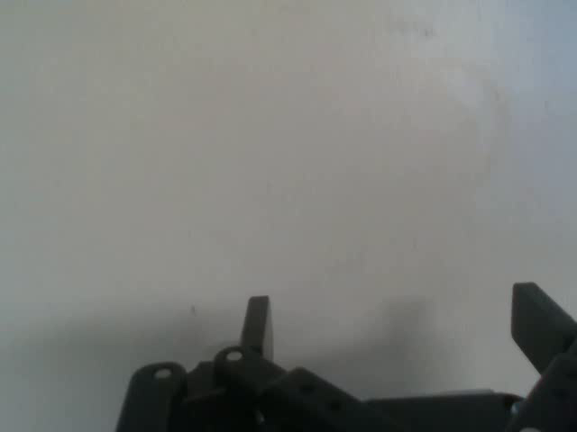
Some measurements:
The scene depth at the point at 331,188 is 257mm.
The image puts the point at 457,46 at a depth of 255mm.
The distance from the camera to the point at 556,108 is 258mm.
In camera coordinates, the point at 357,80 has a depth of 254mm.
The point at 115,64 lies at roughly 252mm from the camera.
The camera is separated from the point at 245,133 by 255mm.
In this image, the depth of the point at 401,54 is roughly 254mm.
